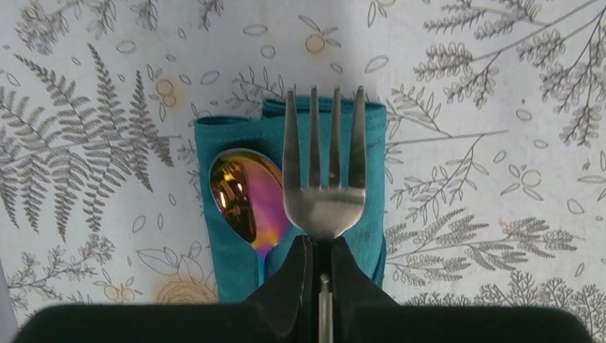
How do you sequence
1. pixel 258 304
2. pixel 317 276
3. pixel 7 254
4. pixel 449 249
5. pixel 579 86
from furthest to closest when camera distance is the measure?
pixel 7 254 → pixel 449 249 → pixel 579 86 → pixel 317 276 → pixel 258 304

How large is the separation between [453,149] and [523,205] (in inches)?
1.65

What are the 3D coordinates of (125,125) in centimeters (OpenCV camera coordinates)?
(-9.1, -2.4, 21.5)

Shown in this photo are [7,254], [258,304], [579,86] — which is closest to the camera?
[258,304]

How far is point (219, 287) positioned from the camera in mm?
216

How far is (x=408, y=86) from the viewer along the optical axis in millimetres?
181

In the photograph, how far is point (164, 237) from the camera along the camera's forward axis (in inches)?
8.83

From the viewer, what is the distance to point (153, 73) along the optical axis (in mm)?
206

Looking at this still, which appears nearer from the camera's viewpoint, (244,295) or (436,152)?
(436,152)

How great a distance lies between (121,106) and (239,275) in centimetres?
10.5

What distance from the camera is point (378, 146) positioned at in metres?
0.18

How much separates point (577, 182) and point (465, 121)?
5.8 cm

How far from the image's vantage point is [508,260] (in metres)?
0.19

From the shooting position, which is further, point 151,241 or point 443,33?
point 151,241

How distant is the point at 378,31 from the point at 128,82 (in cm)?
12.6

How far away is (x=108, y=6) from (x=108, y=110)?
50mm

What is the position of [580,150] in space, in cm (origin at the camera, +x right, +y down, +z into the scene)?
(12.3, -0.9, 17.0)

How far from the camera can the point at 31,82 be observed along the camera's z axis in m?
0.22

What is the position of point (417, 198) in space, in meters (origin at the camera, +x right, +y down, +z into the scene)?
(0.055, 0.013, 0.190)

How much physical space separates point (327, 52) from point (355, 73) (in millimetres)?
16

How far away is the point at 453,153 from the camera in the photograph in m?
0.18

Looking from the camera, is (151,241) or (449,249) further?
(151,241)

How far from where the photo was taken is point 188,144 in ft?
0.69
